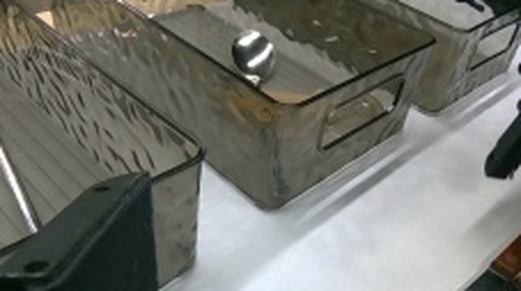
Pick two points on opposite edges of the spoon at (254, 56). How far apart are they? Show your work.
True size ≈ 4.0 cm
Opposite edges: (236, 38), (272, 74)
Size in pixels = √((272 - 236)² + (74 - 38)²) = 51 px
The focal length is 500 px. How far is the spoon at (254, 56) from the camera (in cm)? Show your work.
Depth = focal length · true size / size in pixels = 500 · 4.0 / 51 = 39.2 cm
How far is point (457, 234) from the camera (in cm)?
30.6
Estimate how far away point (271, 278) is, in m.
0.260
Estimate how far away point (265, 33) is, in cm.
46.2
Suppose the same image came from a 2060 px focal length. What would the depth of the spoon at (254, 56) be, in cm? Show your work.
Depth = focal length · true size / size in pixels = 2060 · 4.0 / 51 = 161.6 cm
